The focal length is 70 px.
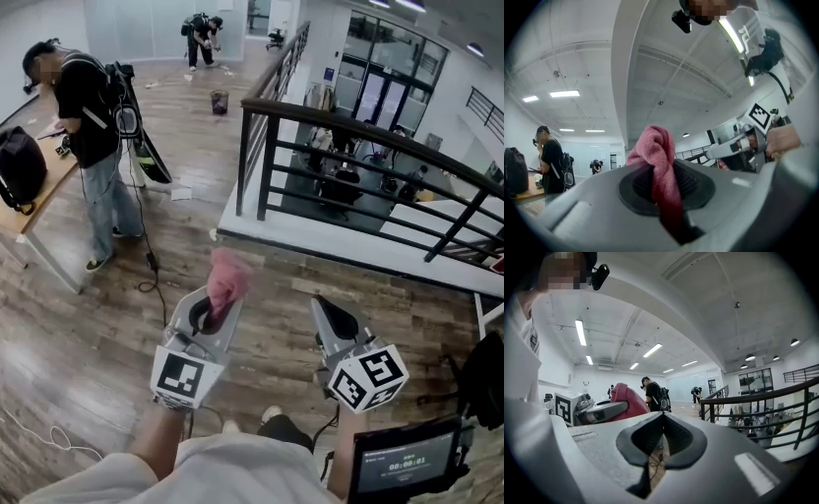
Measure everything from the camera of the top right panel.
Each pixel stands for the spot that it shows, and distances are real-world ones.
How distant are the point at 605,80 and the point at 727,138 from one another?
28.052ft

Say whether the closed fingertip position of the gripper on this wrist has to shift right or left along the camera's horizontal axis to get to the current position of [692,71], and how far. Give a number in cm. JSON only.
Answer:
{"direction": "right", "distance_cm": 103.5}

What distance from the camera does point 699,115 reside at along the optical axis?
573.3 cm

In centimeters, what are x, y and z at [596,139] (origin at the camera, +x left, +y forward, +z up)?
(452.8, 407.0, -126.6)

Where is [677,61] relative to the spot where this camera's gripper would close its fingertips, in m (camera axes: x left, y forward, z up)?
(-0.429, 1.637, 1.786)

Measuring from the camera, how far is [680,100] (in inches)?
148.06

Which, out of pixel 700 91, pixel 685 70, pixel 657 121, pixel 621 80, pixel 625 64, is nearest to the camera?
pixel 625 64

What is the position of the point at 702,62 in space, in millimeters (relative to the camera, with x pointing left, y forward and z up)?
(-1287, 1776, 1856)

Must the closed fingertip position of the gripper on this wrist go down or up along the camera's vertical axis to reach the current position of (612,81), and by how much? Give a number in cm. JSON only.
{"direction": "up", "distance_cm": 57.9}

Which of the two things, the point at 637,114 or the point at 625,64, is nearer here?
the point at 625,64

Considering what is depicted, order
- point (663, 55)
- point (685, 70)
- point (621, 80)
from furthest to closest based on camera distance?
point (685, 70) > point (663, 55) > point (621, 80)

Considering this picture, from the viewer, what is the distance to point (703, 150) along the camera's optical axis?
563.4 centimetres

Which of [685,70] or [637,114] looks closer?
[685,70]

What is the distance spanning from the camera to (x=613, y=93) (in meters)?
0.980

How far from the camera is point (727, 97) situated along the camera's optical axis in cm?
378.1

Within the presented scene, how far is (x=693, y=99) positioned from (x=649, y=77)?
8.913 ft

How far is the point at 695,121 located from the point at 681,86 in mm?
4263

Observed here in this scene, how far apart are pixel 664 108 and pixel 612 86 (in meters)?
3.435

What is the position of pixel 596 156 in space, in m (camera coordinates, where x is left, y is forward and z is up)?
(4.184, 3.549, -2.281)

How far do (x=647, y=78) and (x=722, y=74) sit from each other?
296.0 centimetres

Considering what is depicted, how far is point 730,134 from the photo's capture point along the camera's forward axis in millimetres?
4804

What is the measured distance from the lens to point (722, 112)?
4252 mm

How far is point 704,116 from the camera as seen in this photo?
17.675ft

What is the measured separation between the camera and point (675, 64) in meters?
1.817

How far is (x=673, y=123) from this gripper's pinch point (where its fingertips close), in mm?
6155

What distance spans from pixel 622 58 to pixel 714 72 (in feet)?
9.976
